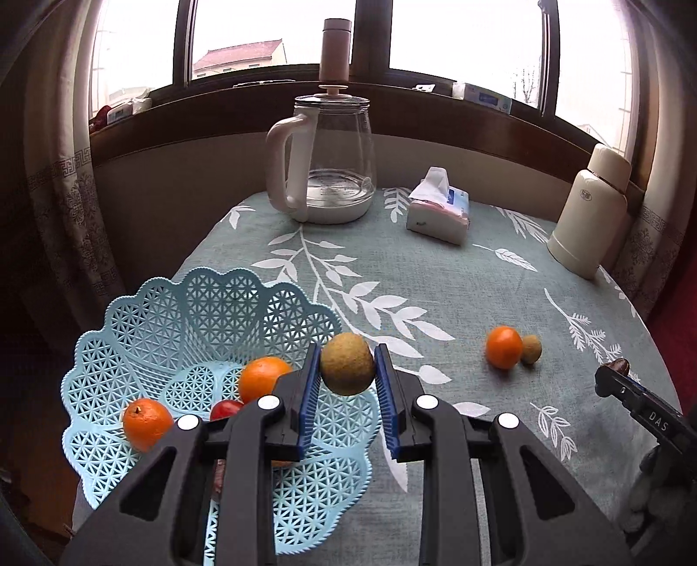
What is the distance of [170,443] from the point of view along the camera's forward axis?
2.18 inches

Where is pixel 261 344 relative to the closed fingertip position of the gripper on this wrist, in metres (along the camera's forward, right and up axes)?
(0.081, -0.070, -0.014)

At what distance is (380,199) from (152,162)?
1.997 ft

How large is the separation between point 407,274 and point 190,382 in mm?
252

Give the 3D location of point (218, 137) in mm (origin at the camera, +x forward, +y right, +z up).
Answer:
(506, -298, 345)

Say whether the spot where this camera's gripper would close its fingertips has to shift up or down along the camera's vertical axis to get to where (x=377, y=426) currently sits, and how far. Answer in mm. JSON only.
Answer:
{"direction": "down", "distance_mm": 43}

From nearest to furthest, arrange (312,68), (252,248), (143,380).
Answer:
(143,380)
(252,248)
(312,68)

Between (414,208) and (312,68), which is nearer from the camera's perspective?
(414,208)

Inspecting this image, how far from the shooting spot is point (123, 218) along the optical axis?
0.615m

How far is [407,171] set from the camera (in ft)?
1.829

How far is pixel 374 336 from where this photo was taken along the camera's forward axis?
0.243 metres

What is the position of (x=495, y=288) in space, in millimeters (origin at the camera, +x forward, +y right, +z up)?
(304, 190, -3)

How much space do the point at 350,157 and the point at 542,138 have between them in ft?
1.728

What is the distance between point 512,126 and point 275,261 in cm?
61.0

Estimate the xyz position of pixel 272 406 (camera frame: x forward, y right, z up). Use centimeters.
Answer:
(7.7, -2.3, -3.8)

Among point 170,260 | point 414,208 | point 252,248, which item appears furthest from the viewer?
point 170,260

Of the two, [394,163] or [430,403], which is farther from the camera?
[394,163]

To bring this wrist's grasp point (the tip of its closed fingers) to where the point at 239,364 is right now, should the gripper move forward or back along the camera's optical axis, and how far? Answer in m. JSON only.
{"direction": "forward", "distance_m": 0.075}

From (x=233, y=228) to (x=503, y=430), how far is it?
1.229 feet

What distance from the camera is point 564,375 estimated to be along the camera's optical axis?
208 mm

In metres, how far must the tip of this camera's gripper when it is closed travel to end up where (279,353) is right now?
0.096

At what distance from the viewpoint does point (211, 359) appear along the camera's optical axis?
202 millimetres

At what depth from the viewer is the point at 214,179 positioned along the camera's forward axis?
1.866 feet

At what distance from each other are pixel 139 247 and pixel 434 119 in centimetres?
92.1

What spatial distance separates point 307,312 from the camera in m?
0.206

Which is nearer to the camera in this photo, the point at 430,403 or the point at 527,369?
the point at 430,403

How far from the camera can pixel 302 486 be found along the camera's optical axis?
128 mm
